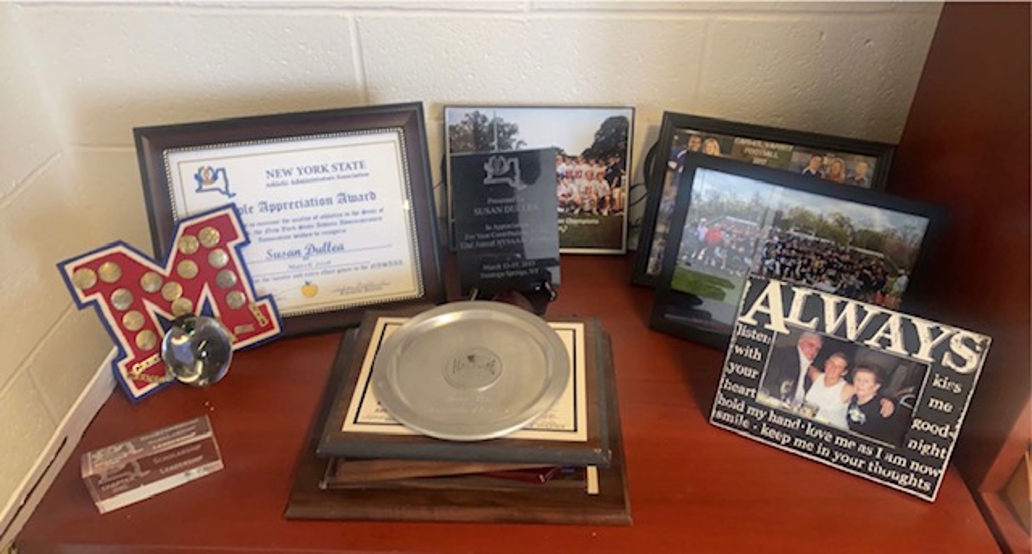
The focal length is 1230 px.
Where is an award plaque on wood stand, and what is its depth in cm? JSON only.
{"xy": [461, 464], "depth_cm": 116.1}
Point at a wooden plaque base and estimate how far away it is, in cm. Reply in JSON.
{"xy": [465, 490], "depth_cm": 117.2}
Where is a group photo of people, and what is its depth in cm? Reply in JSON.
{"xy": [842, 385], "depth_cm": 117.8}
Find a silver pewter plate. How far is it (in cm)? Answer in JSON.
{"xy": [470, 371], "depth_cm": 121.7}
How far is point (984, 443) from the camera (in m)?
1.17
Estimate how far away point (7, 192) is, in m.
1.36
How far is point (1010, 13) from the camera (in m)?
1.15
